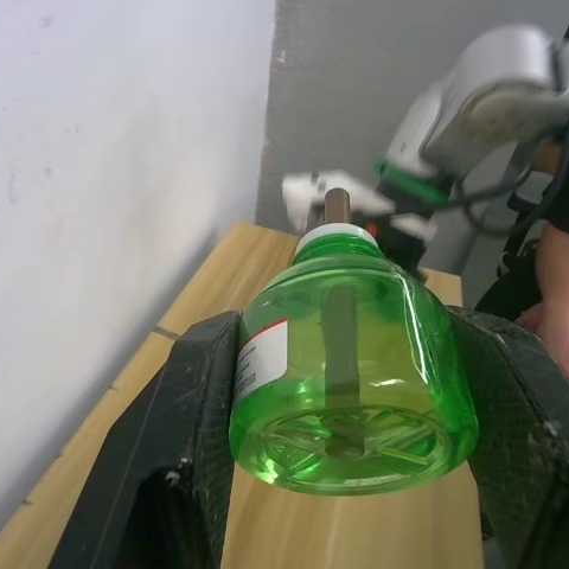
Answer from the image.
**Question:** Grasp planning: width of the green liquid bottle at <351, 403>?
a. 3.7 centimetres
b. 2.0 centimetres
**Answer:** a

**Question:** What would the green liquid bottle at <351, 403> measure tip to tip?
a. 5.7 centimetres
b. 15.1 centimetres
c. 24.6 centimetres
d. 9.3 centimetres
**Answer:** a

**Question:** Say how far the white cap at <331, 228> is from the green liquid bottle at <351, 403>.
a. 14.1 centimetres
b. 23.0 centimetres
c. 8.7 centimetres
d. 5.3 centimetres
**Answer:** d

